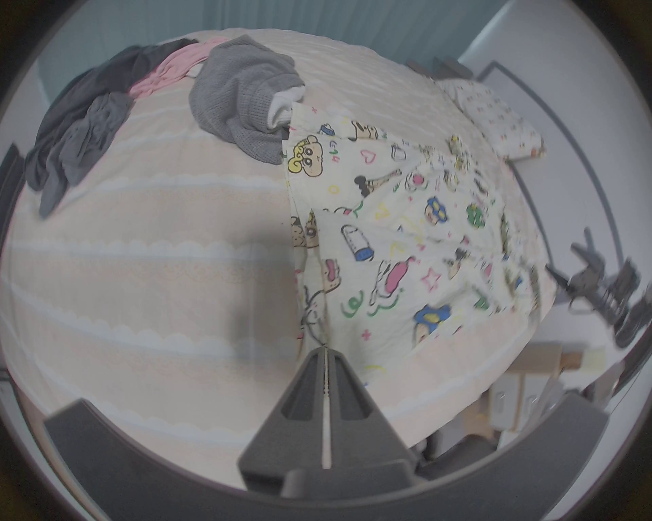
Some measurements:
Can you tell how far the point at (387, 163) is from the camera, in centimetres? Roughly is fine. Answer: The point at (387, 163) sits about 20 cm away.
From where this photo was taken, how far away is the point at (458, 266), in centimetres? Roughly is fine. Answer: That's 18 cm.
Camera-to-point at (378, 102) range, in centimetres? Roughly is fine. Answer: Somewhere near 30 cm.
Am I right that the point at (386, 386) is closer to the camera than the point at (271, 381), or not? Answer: nope
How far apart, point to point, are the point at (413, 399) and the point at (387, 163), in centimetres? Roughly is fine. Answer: Roughly 28 cm.
